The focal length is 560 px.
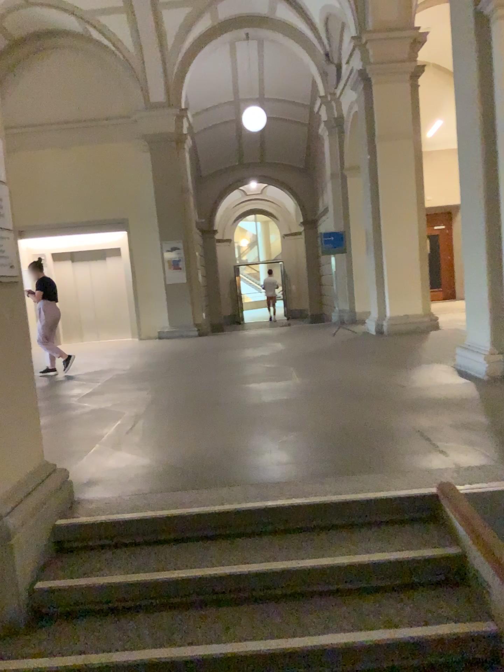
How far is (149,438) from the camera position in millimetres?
3945

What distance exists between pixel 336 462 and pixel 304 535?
2.23ft

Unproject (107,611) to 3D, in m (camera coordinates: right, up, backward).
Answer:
(-0.61, -1.16, -2.33)

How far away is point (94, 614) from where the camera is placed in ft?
7.60

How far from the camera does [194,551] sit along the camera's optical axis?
8.17 ft

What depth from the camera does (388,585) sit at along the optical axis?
233cm

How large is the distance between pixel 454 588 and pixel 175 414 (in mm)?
2740

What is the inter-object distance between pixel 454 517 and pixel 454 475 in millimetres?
531

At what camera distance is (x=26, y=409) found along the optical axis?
264 centimetres

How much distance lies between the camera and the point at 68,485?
2863mm

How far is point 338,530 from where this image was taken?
8.45 ft

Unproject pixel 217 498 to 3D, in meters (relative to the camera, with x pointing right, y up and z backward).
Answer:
(-0.17, -0.82, -2.77)

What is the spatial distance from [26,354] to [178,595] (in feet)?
4.35

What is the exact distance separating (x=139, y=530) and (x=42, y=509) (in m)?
0.45

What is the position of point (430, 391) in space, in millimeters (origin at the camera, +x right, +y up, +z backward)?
(1484, -478, -4668)

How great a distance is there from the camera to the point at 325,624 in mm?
2131

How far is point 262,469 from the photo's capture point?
10.3 feet
